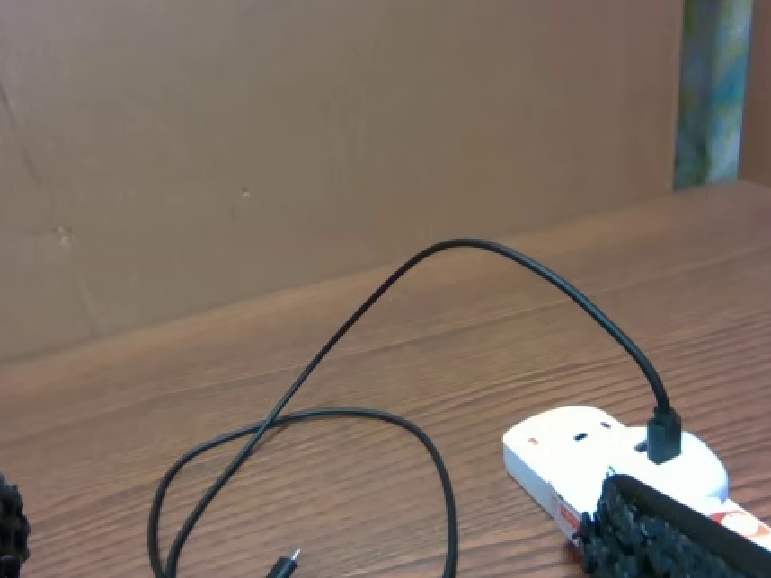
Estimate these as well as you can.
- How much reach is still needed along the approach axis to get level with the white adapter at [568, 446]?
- The approach depth from the fingertips to the white adapter at [568, 446] is about 176 millimetres.
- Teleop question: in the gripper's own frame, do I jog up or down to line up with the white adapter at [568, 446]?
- In the gripper's own frame, the vertical direction toward the white adapter at [568, 446] is down.
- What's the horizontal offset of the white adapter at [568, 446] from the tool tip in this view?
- The off-center distance of the white adapter at [568, 446] from the gripper centerline is 134 millimetres to the right.
